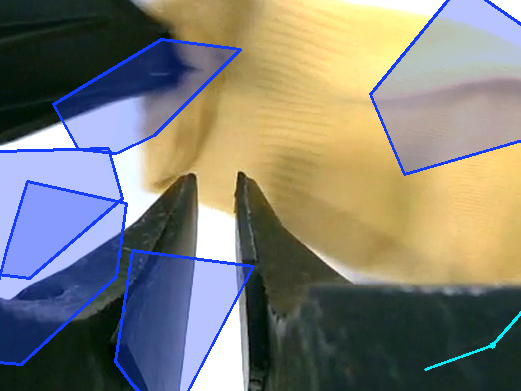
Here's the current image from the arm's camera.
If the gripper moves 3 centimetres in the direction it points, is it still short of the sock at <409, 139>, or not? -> No.
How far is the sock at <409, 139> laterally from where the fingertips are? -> To line the gripper up with the sock at <409, 139>, it needs to move 5.2 centimetres to the right.
